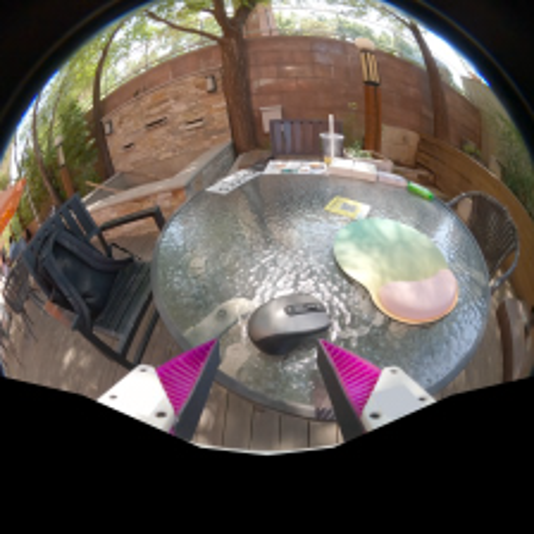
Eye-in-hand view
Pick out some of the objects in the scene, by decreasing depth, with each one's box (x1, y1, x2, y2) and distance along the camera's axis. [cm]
1. black outdoor chair: [269, 119, 343, 160], 115.8 cm
2. clear plastic cup: [319, 134, 343, 164], 61.3 cm
3. white box: [329, 157, 377, 181], 56.2 cm
4. green marker: [408, 181, 434, 200], 48.4 cm
5. yellow card: [324, 195, 370, 219], 43.4 cm
6. pastel mouse pad: [334, 217, 458, 324], 27.3 cm
7. black computer mouse: [248, 293, 331, 355], 20.9 cm

